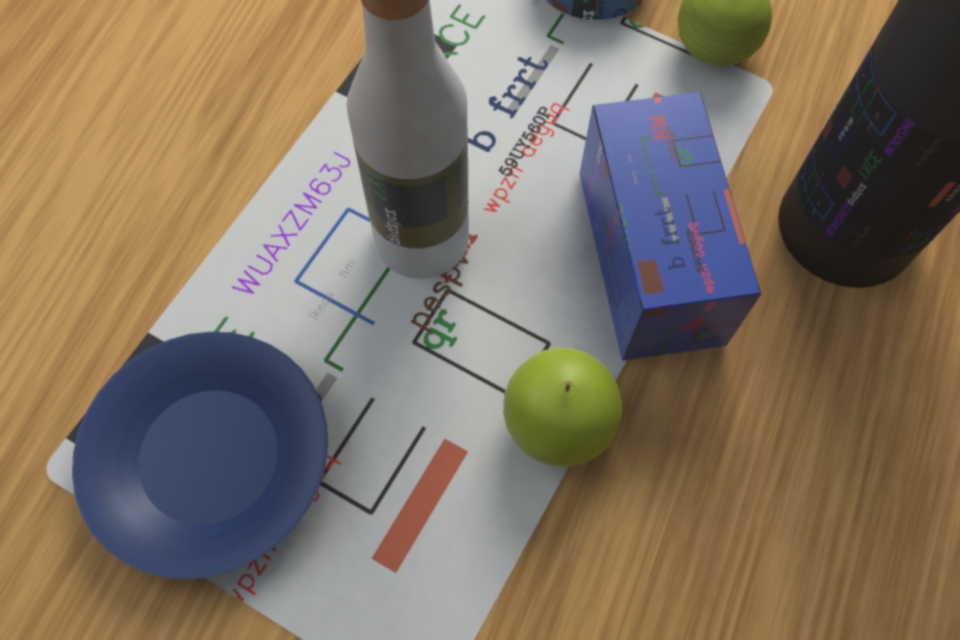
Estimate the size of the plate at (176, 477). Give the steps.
Real span ≈ 13.9 cm
Edges: (106, 548), (293, 361)
Span in the image = √((293 − 106)² + (548 − 361)²) = 264 px
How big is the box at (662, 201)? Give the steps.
Real span ≈ 14.9 cm
Edges: (639, 99), (696, 349)
Span in the image = √((696 − 639)² + (349 − 99)²) = 256 px
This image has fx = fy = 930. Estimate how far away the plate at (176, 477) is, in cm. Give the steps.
Distance from the camera = focal length × real span ÷ span in the image = 930 × 13.9 ÷ 264 = 49.0 cm
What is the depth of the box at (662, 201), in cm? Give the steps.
Distance from the camera = focal length × real span ÷ span in the image = 930 × 14.9 ÷ 256 = 54.1 cm
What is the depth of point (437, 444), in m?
0.533
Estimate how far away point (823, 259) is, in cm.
56.1
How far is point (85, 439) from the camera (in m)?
0.514
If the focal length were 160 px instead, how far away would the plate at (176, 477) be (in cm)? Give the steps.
Distance from the camera = focal length × real span ÷ span in the image = 160 × 13.9 ÷ 264 = 8.4 cm
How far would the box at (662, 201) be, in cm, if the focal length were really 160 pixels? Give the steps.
Distance from the camera = focal length × real span ÷ span in the image = 160 × 14.9 ÷ 256 = 9.3 cm
